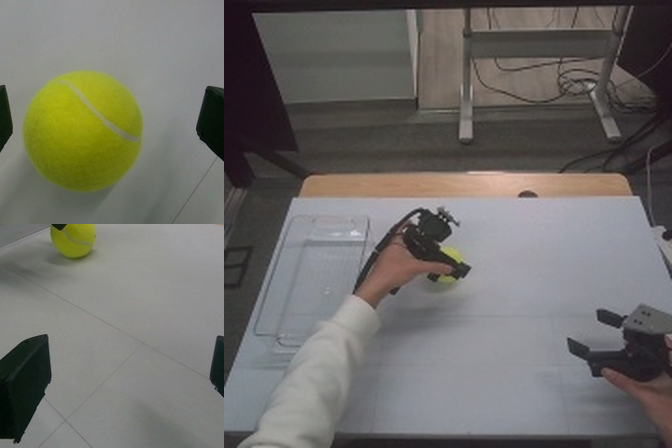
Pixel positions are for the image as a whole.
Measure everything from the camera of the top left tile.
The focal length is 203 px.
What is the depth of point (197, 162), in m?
0.154
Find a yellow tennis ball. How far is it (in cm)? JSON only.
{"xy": [82, 130], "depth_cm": 8.8}
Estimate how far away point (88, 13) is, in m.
0.168
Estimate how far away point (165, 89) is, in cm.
16.3
